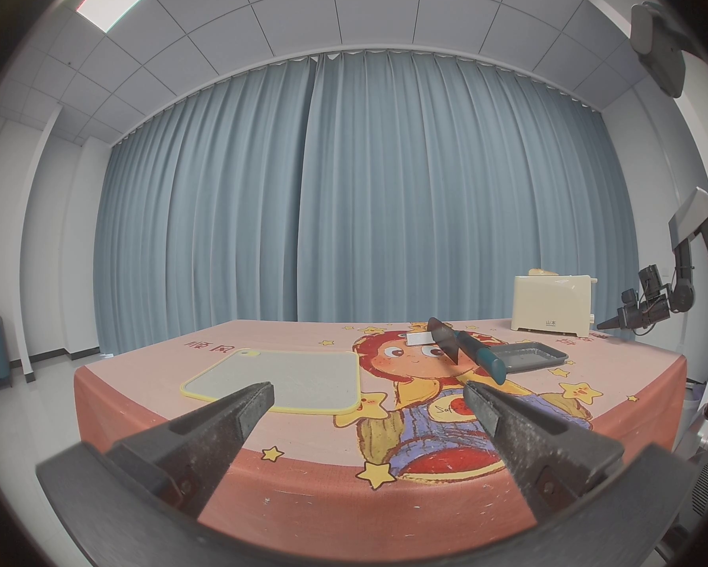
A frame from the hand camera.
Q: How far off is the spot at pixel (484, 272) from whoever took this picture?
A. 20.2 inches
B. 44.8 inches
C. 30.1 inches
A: B
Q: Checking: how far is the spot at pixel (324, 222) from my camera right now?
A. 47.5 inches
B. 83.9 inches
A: A
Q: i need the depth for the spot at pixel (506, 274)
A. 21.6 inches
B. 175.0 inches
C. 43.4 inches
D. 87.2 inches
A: C
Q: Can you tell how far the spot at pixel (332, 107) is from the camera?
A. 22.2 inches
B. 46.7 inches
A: B
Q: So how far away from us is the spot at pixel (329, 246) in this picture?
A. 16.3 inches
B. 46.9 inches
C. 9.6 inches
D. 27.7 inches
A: B
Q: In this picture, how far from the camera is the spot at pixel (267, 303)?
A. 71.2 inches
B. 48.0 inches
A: B
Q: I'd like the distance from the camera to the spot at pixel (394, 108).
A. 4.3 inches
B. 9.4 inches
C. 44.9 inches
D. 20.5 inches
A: C
